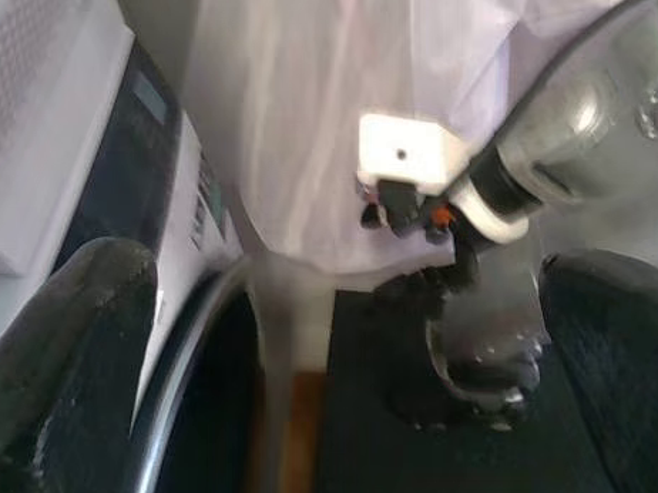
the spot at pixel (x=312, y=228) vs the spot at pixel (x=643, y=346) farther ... the spot at pixel (x=312, y=228)
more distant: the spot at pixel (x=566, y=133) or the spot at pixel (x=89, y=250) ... the spot at pixel (x=566, y=133)
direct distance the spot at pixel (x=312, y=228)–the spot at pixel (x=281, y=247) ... 70 mm
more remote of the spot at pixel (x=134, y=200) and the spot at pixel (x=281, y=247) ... the spot at pixel (x=281, y=247)
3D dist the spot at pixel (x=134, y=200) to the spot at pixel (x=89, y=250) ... 329 mm
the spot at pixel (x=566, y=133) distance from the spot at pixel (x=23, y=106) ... 252 mm
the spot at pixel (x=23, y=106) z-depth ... 270 mm
